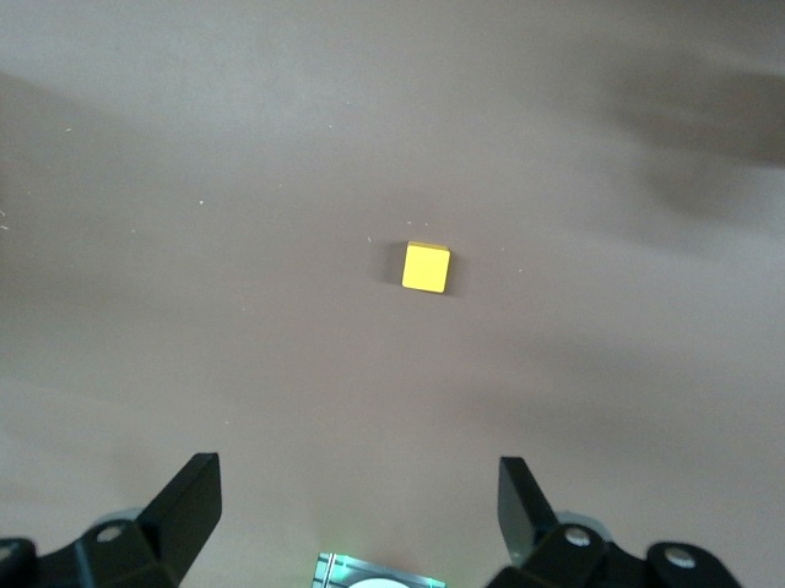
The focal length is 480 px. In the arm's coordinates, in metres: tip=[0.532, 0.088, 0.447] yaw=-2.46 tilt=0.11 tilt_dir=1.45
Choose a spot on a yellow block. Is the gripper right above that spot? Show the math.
Yellow block: pixel (426, 263)
Where the gripper would land: (410, 279)
Offset right in the image ≈ 0.019 m
Offset up in the image ≈ 0.018 m
Image right, in the arm's axes = (cos(yaw), sin(yaw)) = (cos(-2.46), sin(-2.46)) = (-0.777, -0.630)
Image up, in the arm's axes = (-sin(yaw), cos(yaw)) = (0.630, -0.777)
Move = offset right × image right + offset up × image up = 0.019 × (-0.777, -0.630) + 0.018 × (0.630, -0.777) = (-0.003, -0.026) m
Goal = tip + move = (0.532, 0.088) + (-0.003, -0.026) = (0.529, 0.062) m
Distance to move = √((-0.003)² + (-0.026)²) = 0.026 m
Lined up (within 0.02 m)? 0.026 ≥ 0.02, so no
